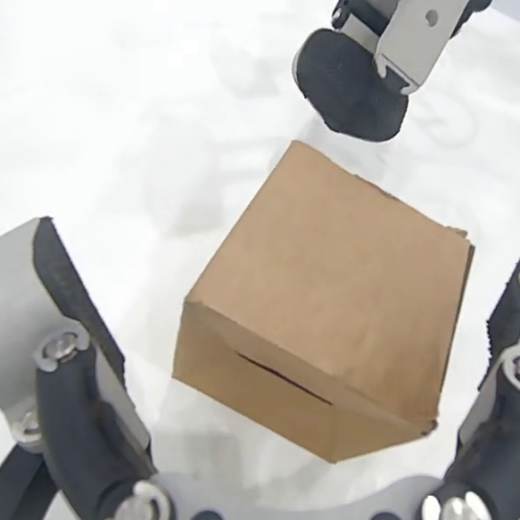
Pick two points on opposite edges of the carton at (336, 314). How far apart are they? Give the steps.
Physical size ≈ 8.0 cm
Endpoints: (218, 248), (445, 375)
Apparent size = √((445 − 218)² + (375 − 248)²) = 260 px
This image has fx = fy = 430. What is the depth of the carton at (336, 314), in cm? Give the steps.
Depth = focal length × physical size / apparent size = 430 × 8.0 / 260 = 13.2 cm
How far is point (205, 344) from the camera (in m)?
0.140
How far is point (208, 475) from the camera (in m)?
0.165
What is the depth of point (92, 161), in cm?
22.7
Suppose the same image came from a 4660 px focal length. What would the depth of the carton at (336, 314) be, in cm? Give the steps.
Depth = focal length × physical size / apparent size = 4660 × 8.0 / 260 = 143.4 cm
